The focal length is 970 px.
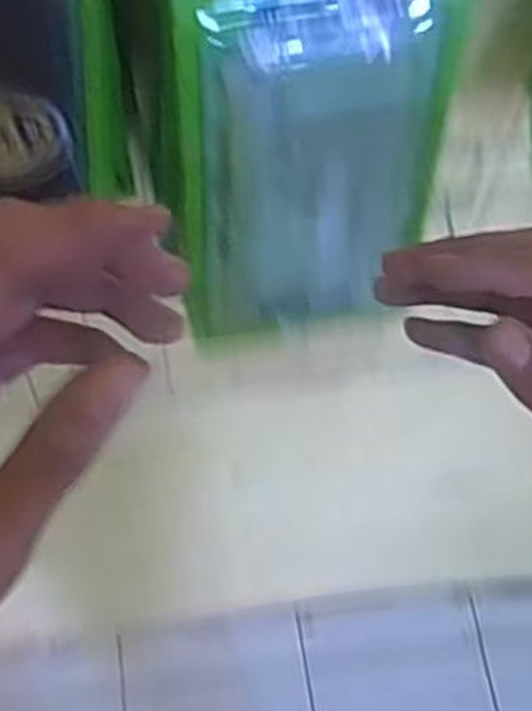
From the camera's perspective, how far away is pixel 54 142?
0.409 m

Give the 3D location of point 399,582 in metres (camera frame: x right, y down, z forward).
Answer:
(0.220, 0.376, 1.616)

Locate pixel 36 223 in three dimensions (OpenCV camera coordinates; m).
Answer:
(-0.057, -0.033, 0.240)

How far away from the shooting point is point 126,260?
260mm

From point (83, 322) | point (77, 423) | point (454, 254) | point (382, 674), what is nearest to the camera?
point (77, 423)

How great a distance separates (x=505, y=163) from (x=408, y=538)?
1089 mm

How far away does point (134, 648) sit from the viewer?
59.34 inches

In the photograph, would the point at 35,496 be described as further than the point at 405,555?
No

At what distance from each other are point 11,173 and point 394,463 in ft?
4.181

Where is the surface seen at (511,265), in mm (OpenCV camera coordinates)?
(80, -30, 321)

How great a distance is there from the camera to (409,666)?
5.322 ft

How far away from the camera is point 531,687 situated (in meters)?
1.555

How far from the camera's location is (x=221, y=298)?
1.486 ft

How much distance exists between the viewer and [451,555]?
5.358ft

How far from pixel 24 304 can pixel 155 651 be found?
1.330 meters

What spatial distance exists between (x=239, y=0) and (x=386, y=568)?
1.372 m

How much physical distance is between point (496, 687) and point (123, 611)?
2.002 ft

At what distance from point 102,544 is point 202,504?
173mm

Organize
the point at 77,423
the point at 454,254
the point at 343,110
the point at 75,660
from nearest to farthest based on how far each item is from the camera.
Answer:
the point at 77,423, the point at 454,254, the point at 343,110, the point at 75,660

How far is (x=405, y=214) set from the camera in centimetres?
44.8

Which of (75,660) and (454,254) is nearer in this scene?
(454,254)

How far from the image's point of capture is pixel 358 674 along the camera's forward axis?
1.632m

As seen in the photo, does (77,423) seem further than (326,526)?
No
